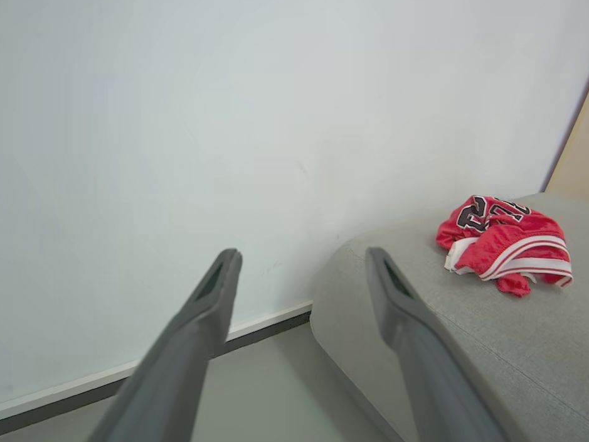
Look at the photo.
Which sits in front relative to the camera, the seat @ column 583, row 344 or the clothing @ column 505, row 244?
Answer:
The seat.
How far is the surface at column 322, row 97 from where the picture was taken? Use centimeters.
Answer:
Roughly 59.5cm.
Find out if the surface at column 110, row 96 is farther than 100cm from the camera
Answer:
Nope.
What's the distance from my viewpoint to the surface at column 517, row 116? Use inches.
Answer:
Roughly 40.4in.
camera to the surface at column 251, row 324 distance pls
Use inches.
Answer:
Roughly 28.6in.
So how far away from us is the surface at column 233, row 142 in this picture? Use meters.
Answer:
Roughly 0.533m.
